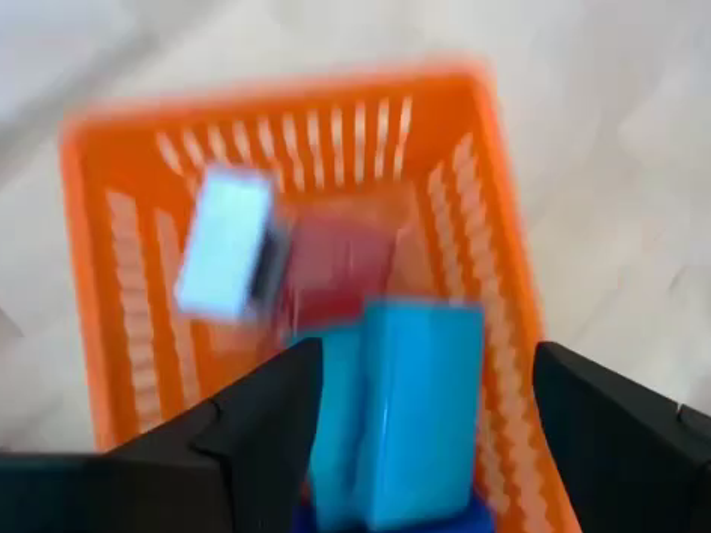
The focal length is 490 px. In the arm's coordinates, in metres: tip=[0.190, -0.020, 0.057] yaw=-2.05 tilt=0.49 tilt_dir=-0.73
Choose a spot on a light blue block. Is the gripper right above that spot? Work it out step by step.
Light blue block: at (422, 354)
Going straight down, the gripper lands at: (406, 356)
Error right in the image ≈ 0.004 m
Error up in the image ≈ 0.000 m
Image right, in the arm's axes = (cos(yaw), sin(yaw)) = (cos(-2.05), sin(-2.05)) = (-0.461, -0.887)
Image up, in the arm's axes = (-sin(yaw), cos(yaw)) = (0.887, -0.461)
Move = error right × image right + error up × image up = 0.004 × (-0.461, -0.887) + 0.000 × (0.887, -0.461) = (-0.002, -0.004) m
Target = tip + move = (0.190, -0.020) + (-0.002, -0.004) = (0.188, -0.024) m
Distance to move = √((-0.002)² + (-0.004)²) = 0.004 m
Lined up (within 0.02 m)? 0.004 < 0.02, so yes
